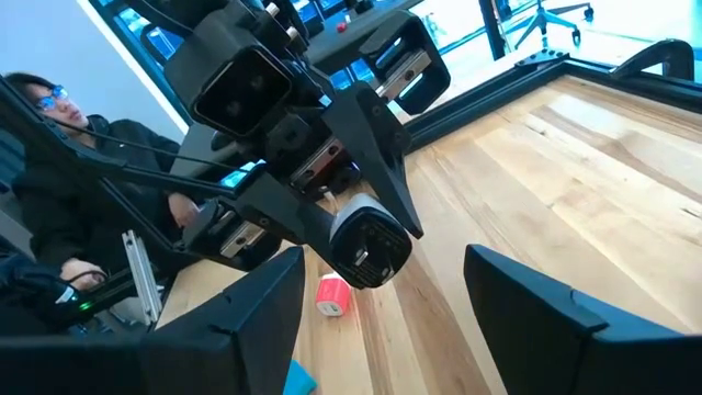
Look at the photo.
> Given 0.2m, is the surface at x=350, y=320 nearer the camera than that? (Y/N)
N
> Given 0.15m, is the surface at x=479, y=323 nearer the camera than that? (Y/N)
Y
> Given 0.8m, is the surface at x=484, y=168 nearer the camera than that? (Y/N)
Y
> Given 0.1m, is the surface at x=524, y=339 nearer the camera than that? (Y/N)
Y
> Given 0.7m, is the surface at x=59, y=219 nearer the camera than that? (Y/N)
N
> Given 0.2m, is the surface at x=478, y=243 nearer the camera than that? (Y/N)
N
